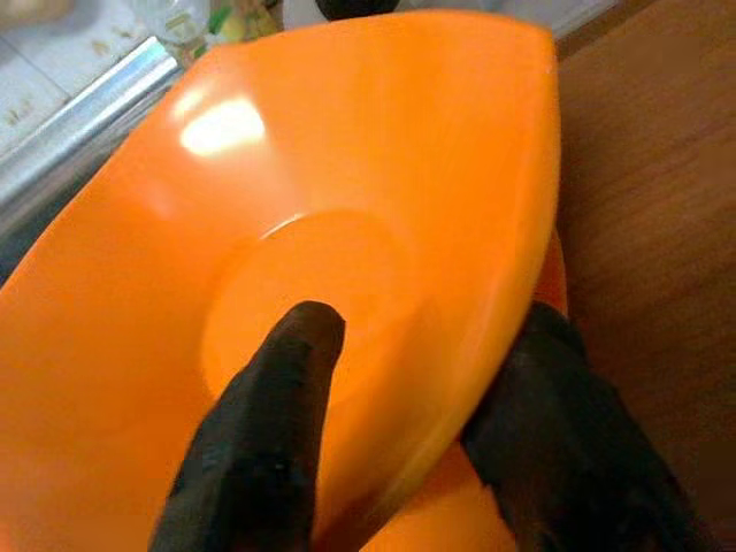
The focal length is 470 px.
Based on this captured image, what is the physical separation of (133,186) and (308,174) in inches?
3.06

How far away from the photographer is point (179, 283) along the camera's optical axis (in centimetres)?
20.3

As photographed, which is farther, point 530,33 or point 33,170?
point 33,170

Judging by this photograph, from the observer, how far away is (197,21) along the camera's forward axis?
1.048 feet

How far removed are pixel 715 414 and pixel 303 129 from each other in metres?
0.17

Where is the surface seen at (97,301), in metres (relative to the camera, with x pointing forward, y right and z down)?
(0.188, -0.111, 0.012)

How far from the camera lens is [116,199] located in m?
0.20

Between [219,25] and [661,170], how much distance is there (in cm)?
29.9

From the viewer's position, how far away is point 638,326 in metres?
0.13

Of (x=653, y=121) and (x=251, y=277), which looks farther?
(x=251, y=277)

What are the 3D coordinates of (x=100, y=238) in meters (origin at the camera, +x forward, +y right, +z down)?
(0.195, -0.113, -0.014)

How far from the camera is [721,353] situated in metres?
0.12

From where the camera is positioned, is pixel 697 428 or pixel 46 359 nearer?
pixel 697 428

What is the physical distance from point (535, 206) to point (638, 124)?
11.6cm

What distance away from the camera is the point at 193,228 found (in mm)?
207

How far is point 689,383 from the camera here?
0.384 feet

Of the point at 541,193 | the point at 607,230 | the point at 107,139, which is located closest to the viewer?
the point at 541,193

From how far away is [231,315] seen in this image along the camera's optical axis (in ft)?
0.66

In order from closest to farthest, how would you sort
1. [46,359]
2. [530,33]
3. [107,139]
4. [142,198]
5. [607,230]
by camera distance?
[530,33] < [607,230] < [46,359] < [142,198] < [107,139]

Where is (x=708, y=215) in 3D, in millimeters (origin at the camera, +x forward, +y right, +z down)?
(137, 102, -17)

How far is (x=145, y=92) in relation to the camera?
1.376ft

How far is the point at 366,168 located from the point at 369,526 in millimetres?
142

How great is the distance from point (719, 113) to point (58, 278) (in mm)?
248
